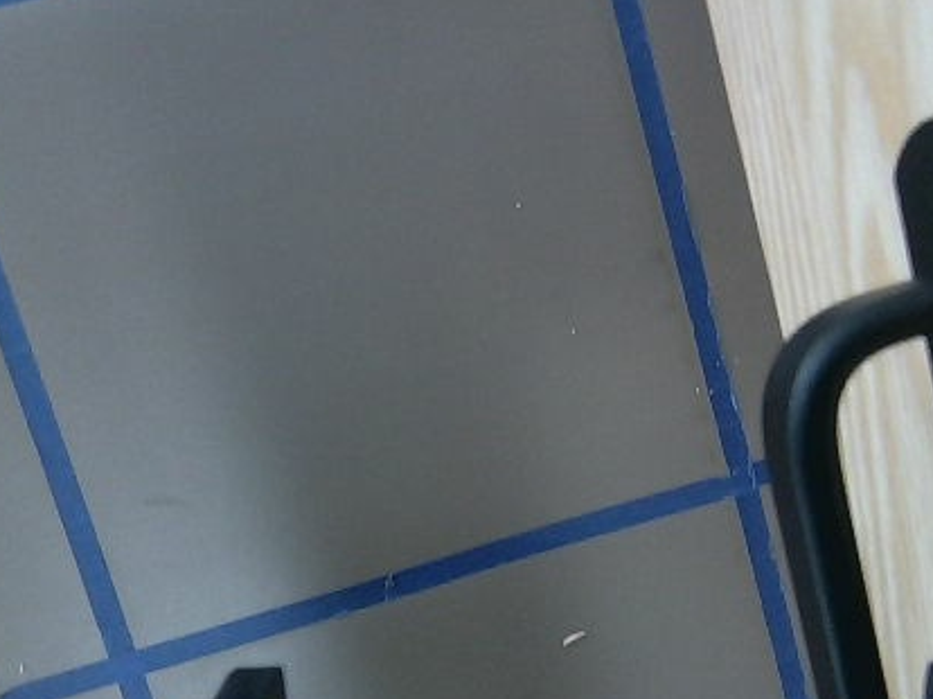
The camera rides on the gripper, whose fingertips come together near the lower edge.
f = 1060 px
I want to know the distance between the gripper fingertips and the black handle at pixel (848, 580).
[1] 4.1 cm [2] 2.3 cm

[1] 4.1 cm

